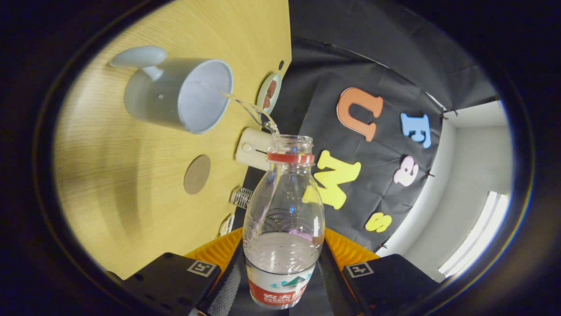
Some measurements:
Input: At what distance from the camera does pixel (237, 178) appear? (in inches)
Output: Approximately 26.1 inches
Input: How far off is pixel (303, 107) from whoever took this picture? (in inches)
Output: Approximately 31.4 inches
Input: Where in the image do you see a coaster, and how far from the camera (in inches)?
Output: (197, 174), 12.6 inches
